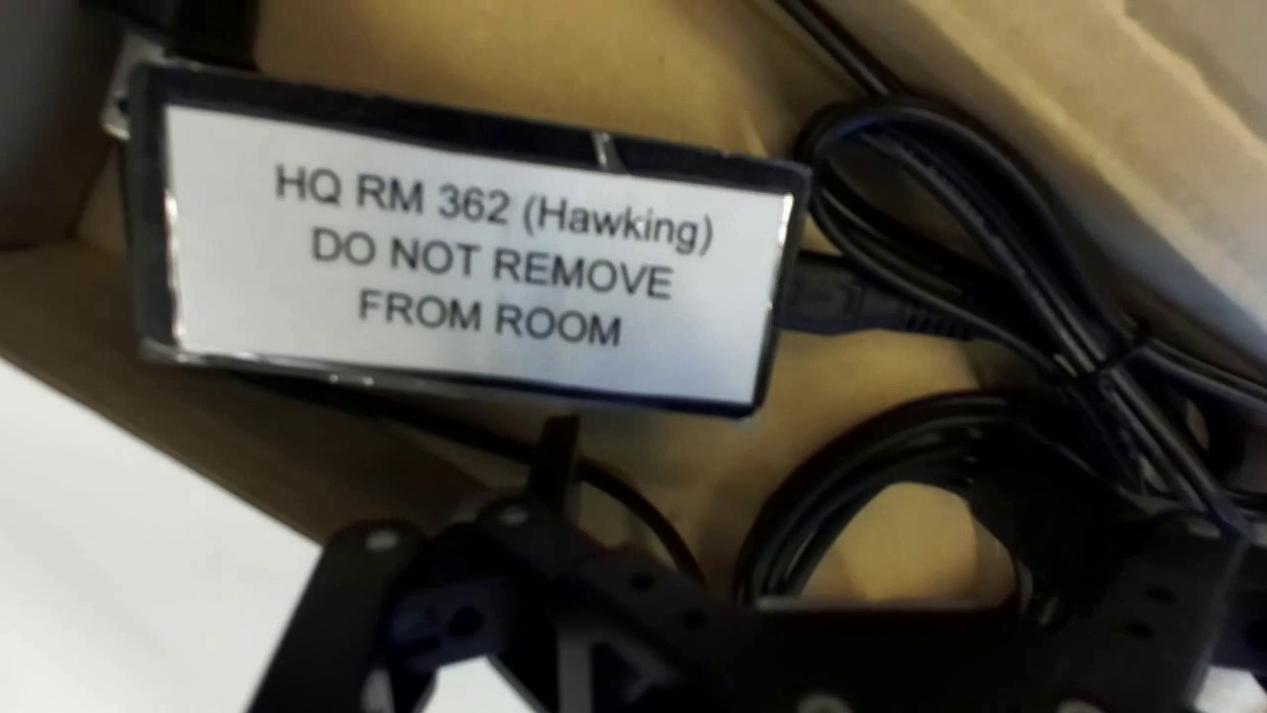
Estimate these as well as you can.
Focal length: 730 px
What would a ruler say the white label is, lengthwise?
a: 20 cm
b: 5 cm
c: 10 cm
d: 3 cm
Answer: c
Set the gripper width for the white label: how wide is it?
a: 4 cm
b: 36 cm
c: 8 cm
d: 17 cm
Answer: a
